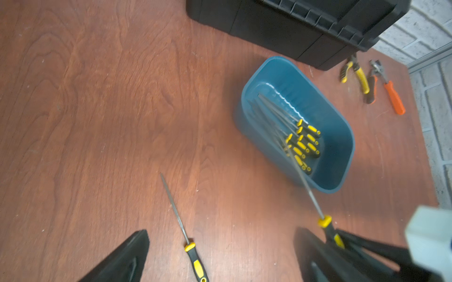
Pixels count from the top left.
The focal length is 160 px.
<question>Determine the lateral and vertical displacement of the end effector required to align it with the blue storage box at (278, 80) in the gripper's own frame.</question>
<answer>right 0.123 m, then up 0.046 m</answer>
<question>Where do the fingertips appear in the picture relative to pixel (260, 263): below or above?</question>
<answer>above</answer>
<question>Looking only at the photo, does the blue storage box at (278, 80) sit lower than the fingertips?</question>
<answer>no</answer>
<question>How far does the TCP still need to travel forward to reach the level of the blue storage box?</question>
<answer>0.309 m</answer>
